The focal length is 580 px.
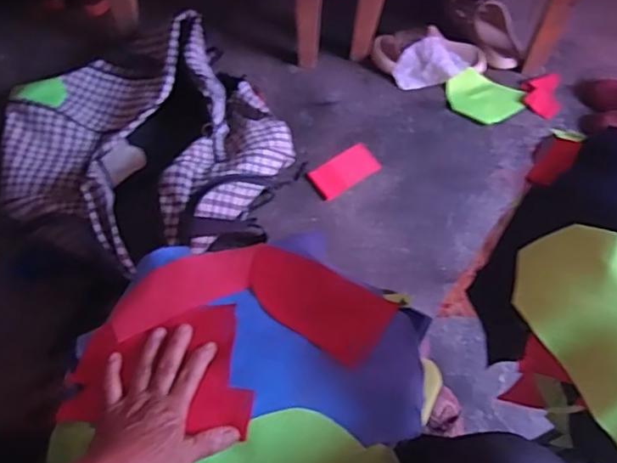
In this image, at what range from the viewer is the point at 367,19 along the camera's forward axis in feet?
3.487

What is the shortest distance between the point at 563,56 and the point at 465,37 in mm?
198

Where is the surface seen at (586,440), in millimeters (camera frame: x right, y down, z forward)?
(245, 185, 526)

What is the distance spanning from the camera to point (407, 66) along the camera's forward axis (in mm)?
1106

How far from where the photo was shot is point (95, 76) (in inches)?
39.22

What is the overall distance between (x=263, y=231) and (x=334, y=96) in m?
0.327

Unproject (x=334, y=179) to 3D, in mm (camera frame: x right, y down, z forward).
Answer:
(46, -90, 1016)

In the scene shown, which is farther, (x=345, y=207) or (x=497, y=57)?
(x=497, y=57)

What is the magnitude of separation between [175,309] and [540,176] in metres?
0.370

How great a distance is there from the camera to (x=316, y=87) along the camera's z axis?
3.630 feet

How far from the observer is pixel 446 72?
1.109m

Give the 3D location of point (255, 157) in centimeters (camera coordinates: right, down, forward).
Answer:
(-8.4, -11.8, 93.3)

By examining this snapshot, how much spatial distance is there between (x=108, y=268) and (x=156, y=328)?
0.281 m

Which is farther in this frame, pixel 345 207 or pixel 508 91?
pixel 508 91

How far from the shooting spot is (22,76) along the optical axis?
3.451ft

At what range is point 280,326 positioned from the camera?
58.4 cm

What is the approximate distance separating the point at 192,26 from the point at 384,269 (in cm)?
53.4

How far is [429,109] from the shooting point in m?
1.109

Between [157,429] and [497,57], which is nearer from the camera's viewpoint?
[157,429]

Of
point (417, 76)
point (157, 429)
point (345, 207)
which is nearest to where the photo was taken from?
point (157, 429)

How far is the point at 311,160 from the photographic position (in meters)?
1.039

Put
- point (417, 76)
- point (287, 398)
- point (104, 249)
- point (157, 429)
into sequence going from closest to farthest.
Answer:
1. point (157, 429)
2. point (287, 398)
3. point (104, 249)
4. point (417, 76)

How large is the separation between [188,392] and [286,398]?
0.092 metres
